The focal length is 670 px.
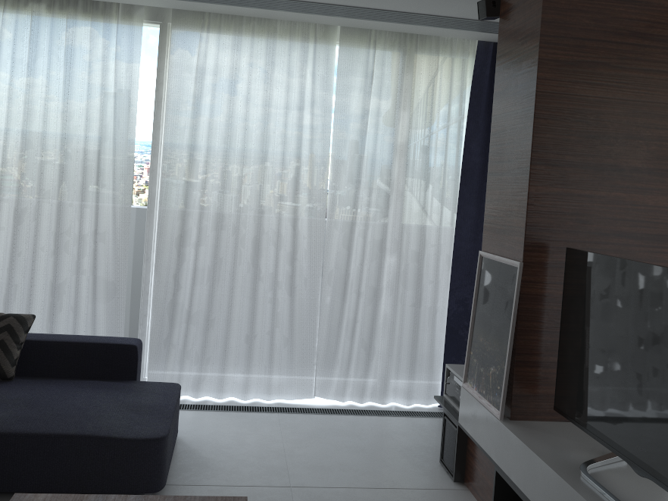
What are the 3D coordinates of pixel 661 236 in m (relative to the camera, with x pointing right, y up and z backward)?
(1.48, 0.07, -3.06)

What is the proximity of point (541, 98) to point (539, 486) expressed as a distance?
1.59m

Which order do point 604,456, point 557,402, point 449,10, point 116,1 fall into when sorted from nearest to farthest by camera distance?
point 604,456, point 557,402, point 449,10, point 116,1

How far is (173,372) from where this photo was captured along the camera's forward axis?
14.8ft

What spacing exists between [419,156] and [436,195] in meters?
0.29

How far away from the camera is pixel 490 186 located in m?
3.39

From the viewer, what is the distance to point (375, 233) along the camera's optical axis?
462 cm

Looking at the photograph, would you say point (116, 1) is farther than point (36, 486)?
Yes

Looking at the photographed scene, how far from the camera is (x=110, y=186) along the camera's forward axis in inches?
172

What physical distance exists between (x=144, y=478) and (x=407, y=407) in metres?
2.14

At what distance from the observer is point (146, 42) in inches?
173

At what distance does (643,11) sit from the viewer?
294 centimetres

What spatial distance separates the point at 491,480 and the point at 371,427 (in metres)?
1.18

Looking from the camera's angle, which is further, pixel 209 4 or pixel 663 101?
pixel 209 4

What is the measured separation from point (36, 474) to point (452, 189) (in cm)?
304

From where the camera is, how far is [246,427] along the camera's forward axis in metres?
4.11

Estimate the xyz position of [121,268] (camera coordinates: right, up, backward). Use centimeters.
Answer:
(-141, -12, -442)

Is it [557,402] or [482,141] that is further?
[482,141]

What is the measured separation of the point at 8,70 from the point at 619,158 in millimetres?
3674

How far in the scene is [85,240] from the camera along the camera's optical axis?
439 cm

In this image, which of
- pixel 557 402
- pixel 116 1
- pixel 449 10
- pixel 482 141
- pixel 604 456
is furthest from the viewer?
pixel 482 141

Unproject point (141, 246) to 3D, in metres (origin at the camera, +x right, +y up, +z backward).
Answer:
(-1.31, 0.03, -4.53)

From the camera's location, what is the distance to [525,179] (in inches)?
117
